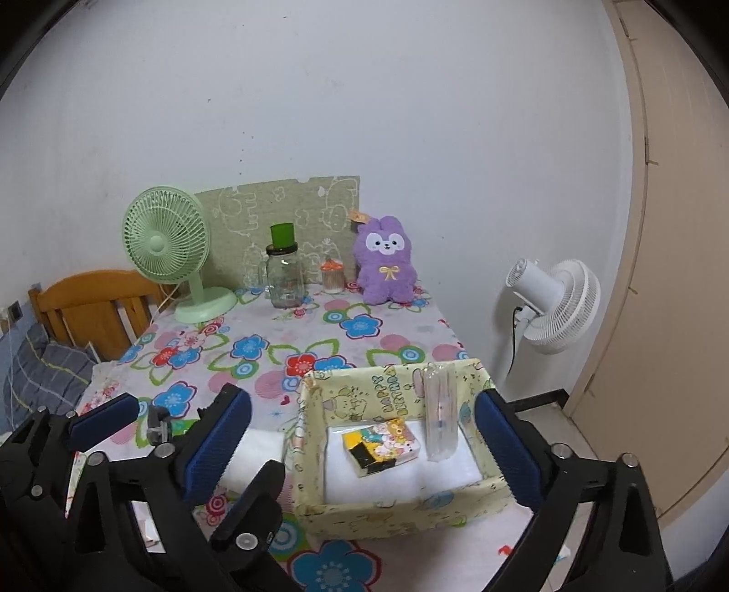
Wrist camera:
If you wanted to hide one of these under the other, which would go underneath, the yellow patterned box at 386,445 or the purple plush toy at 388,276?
the yellow patterned box

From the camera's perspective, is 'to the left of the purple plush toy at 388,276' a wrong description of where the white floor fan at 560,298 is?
yes

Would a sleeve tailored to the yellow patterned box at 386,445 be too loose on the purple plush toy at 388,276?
no

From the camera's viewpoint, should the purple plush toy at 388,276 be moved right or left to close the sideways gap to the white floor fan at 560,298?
right

